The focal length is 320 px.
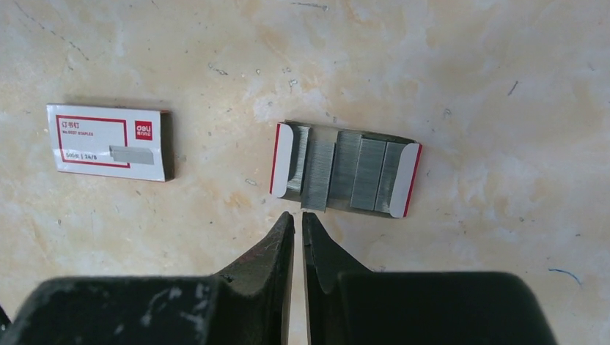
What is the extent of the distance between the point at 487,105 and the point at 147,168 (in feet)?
0.585

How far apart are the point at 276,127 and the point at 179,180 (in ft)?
0.217

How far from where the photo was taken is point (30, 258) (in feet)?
0.711

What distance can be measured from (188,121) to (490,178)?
162 mm

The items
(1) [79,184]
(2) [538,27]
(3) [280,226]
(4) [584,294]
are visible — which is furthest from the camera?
(1) [79,184]

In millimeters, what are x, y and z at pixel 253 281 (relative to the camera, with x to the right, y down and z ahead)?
(-12, 25, 71)

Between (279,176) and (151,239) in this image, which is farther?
(151,239)

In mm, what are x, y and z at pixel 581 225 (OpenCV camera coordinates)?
(140, 27, 158)

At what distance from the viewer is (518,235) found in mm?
163

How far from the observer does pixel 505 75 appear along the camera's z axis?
0.147 metres

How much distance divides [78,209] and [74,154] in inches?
1.70

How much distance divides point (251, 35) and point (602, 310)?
0.769 ft

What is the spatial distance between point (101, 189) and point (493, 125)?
0.224 meters

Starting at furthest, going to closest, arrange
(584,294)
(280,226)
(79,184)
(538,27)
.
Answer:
(79,184) → (584,294) → (538,27) → (280,226)

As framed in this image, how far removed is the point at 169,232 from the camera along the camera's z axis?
0.639 ft

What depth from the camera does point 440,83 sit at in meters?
0.152

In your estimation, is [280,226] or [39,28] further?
[39,28]

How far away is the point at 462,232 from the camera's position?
0.550ft

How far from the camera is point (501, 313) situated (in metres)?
0.031

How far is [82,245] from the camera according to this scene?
0.207m

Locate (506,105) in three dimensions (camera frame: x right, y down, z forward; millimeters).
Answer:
(97, -32, 150)

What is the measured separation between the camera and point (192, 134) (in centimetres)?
17.7

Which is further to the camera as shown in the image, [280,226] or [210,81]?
[210,81]
